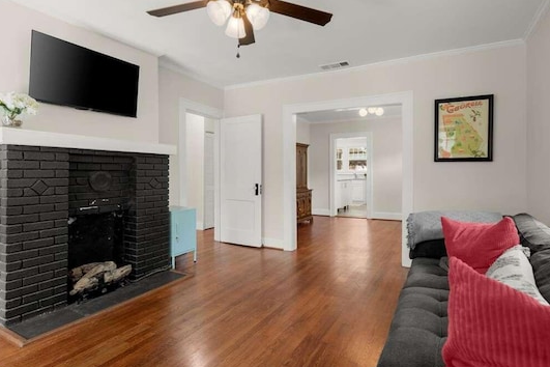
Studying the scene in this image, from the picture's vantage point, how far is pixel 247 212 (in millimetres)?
5021

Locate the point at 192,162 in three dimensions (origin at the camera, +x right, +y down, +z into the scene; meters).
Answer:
(-1.68, -0.44, 6.27)

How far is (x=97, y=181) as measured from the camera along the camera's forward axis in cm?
321

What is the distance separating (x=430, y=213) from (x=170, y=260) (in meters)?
2.96

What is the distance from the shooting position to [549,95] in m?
2.50

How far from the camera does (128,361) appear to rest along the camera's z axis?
6.79ft

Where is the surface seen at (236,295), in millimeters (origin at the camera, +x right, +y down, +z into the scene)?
(-375, 1106, 3089)

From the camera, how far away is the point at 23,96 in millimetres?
2474

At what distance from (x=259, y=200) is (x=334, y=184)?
385 centimetres

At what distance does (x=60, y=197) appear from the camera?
277cm

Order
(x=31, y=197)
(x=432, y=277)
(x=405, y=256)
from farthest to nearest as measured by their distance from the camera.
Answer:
(x=405, y=256), (x=31, y=197), (x=432, y=277)

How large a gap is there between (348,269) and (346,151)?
7.42 m

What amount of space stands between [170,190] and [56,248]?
1.65 m

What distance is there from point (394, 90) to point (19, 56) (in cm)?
396

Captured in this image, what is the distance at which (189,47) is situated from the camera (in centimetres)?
352

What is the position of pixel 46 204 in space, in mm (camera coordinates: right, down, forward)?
(-1945, 177, 2675)

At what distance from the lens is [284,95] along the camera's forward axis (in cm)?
470

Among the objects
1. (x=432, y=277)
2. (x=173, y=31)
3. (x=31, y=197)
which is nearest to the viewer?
(x=432, y=277)

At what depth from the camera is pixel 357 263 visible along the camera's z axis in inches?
158

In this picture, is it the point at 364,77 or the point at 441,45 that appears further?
the point at 364,77

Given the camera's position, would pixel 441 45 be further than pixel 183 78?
No

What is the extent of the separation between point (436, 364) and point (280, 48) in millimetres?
3296

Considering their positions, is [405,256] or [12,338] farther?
[405,256]
